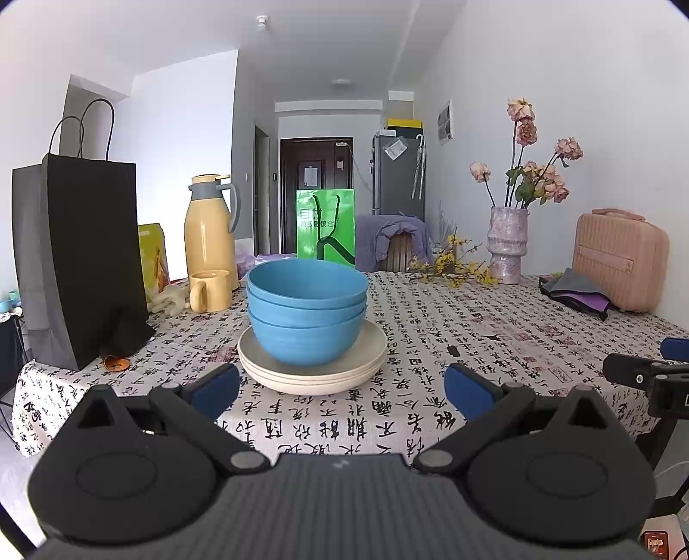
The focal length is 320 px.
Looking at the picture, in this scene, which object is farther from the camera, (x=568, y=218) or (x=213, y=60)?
(x=213, y=60)

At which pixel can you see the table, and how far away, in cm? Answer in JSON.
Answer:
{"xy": [431, 328], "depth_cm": 57.5}

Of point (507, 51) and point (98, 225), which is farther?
point (507, 51)

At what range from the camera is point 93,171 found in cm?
38.9

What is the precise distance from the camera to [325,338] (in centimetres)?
34.3

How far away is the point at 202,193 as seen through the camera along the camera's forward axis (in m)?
0.74

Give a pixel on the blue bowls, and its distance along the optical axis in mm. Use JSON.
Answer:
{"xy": [307, 315], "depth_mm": 325}

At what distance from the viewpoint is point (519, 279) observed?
91.7cm

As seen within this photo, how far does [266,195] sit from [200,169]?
1592 mm

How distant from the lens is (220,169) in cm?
284.6

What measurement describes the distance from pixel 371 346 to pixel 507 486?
39.7 cm

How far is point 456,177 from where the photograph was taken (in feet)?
7.64

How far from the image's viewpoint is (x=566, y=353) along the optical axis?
0.43 meters

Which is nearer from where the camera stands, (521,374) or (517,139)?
(521,374)

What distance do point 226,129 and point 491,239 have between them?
9.171 feet

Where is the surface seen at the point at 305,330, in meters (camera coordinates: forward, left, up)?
(0.330, 0.039, -0.045)

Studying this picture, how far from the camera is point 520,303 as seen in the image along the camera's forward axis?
2.334 feet

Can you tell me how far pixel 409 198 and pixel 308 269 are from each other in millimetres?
3180

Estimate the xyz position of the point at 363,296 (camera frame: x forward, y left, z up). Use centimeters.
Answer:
(36.4, -2.3, -1.1)
